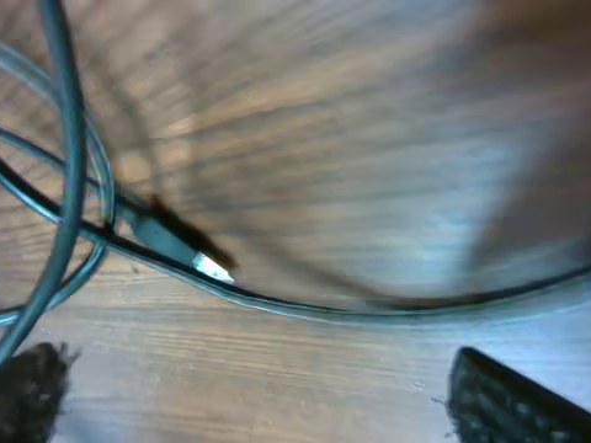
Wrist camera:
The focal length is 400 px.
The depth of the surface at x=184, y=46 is 10cm.
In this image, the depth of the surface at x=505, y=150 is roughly 9cm.
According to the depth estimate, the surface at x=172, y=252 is 15cm from the camera.
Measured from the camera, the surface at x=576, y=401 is 12cm away.
